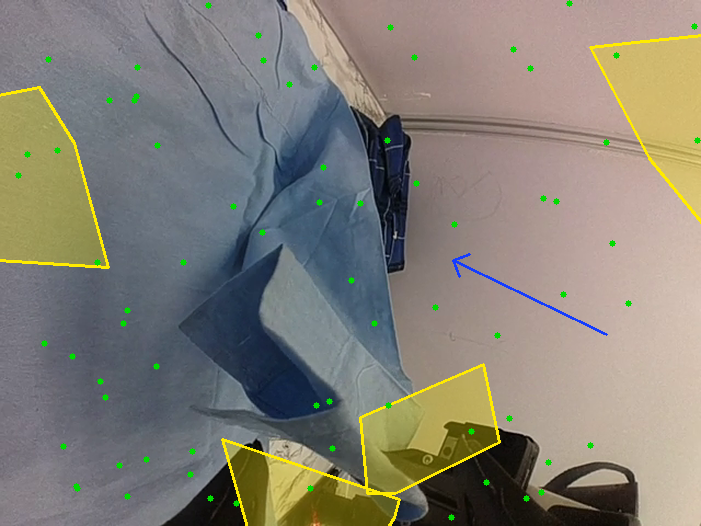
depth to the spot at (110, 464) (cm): 19.6
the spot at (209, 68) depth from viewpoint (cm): 23.5
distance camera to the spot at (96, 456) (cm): 18.6
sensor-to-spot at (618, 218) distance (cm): 63.2
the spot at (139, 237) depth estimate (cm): 22.0
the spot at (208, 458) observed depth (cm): 30.2
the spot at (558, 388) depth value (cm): 64.6
